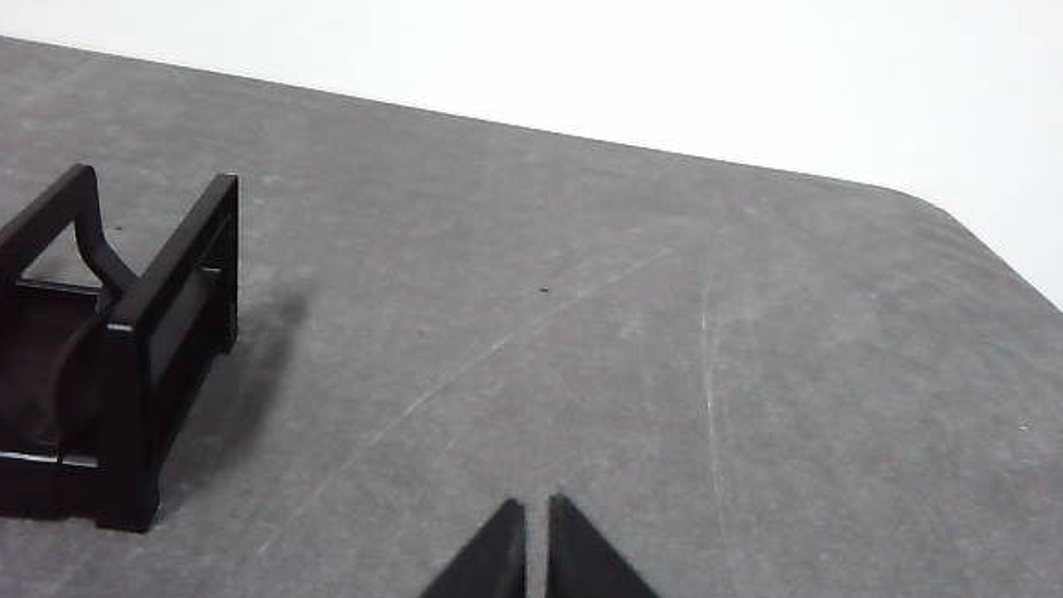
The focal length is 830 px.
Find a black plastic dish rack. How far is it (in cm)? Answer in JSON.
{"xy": [63, 383], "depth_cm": 26.6}
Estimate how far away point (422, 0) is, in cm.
64.9
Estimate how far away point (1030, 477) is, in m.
0.39
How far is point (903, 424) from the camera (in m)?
0.41
